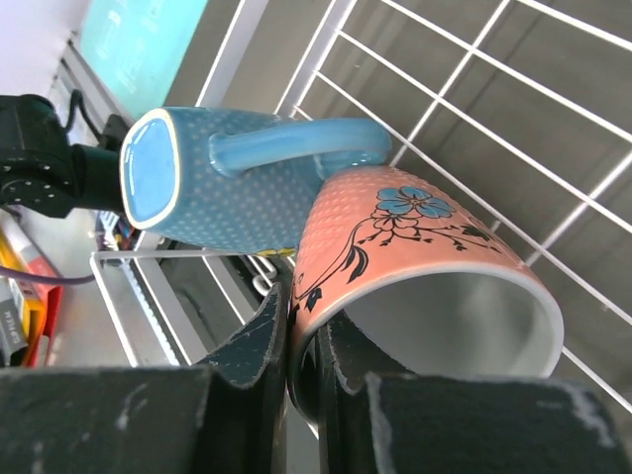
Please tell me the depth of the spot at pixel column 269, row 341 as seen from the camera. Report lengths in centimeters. about 8.9 cm
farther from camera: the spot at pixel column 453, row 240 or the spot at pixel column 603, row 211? the spot at pixel column 603, row 211
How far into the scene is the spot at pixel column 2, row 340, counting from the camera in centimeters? about 53.2 cm
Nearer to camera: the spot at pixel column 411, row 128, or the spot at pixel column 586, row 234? the spot at pixel column 586, row 234
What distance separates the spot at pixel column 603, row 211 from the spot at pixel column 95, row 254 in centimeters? about 27.3 cm
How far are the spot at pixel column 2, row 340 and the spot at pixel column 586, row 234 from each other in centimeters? about 68.0 cm
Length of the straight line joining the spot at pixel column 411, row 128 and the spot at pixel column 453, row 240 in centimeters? about 15.2 cm
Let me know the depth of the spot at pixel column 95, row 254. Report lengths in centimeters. about 23.4 cm
